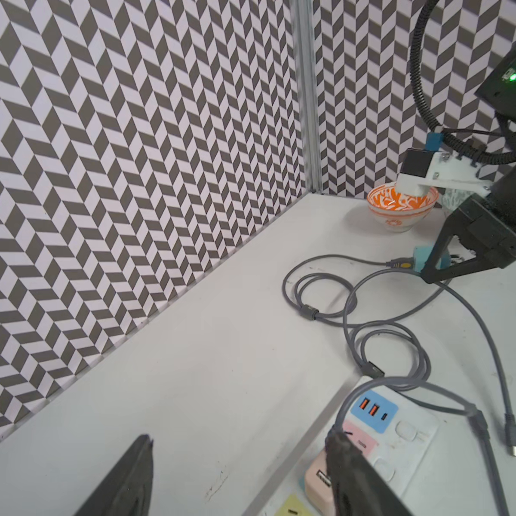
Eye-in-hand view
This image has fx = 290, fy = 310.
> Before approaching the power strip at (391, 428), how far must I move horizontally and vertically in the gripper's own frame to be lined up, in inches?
right 6.4 in; down 6.5 in
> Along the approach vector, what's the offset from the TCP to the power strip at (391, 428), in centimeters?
approximately 13.0 cm
